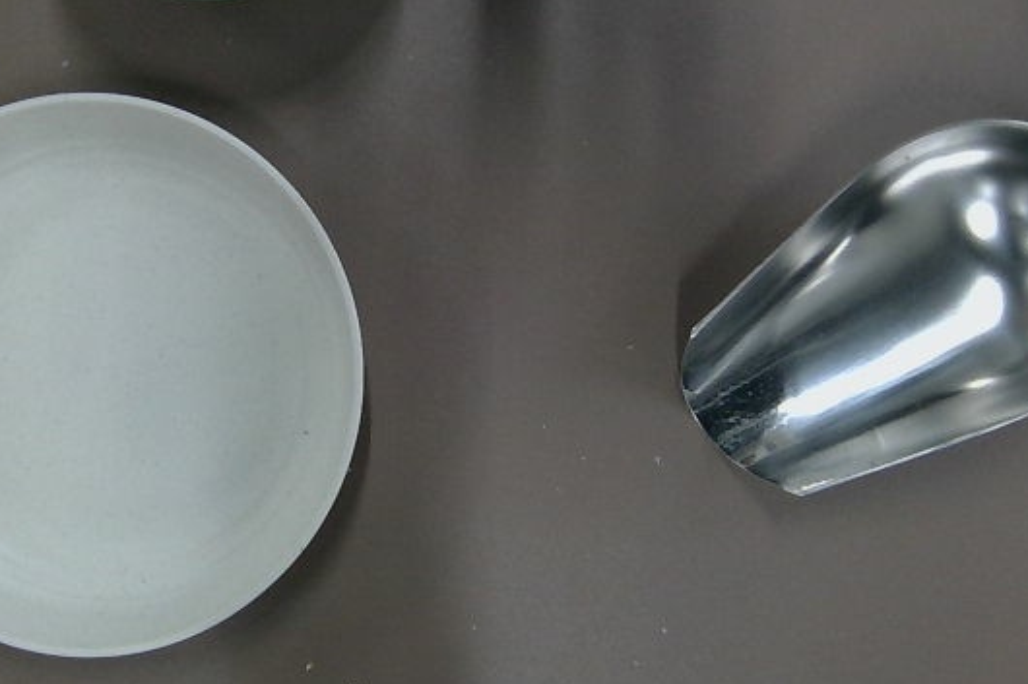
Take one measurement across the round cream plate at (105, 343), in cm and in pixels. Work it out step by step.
Physical size ≈ 20.2 cm
Opposite edges: (103, 95), (103, 653)
Size in the image = 653 − 95 = 558 px
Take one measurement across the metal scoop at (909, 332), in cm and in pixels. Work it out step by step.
Physical size ≈ 9.4 cm
Opposite edges: (850, 184), (953, 442)
Size in the image = √((953 − 850)² + (442 − 184)²) = 278 px
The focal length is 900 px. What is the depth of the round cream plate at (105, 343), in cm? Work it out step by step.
Depth = focal length × physical size / size in the image = 900 × 20.2 / 558 = 32.6 cm
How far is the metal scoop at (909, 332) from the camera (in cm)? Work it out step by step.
Depth = focal length × physical size / size in the image = 900 × 9.4 / 278 = 30.4 cm
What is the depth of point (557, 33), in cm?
33.3
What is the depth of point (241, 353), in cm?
34.0
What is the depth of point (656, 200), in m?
0.332
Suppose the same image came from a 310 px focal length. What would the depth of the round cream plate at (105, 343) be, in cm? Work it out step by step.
Depth = focal length × physical size / size in the image = 310 × 20.2 / 558 = 11.2 cm
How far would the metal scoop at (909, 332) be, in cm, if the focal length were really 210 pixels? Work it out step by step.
Depth = focal length × physical size / size in the image = 210 × 9.4 / 278 = 7.1 cm
